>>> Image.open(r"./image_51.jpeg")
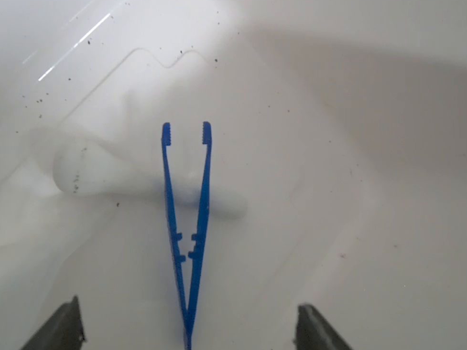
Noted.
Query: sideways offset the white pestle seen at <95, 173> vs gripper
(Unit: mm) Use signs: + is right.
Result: -46
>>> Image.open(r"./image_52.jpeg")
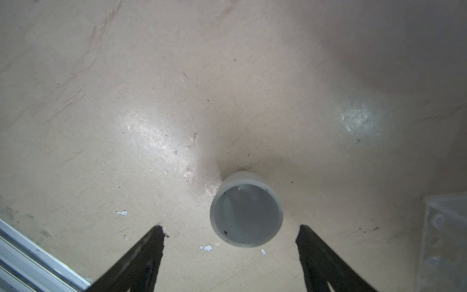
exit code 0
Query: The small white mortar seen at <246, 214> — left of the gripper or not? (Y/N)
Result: N.
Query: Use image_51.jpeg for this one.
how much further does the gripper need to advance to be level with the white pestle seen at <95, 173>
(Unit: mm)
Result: 79
